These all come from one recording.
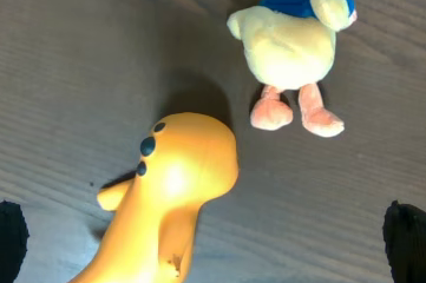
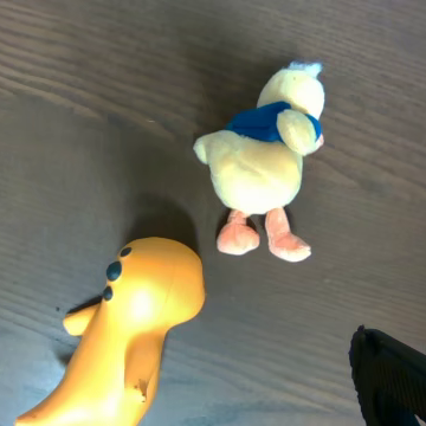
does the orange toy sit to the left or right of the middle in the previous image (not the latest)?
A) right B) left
B) left

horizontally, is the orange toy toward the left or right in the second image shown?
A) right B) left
B) left

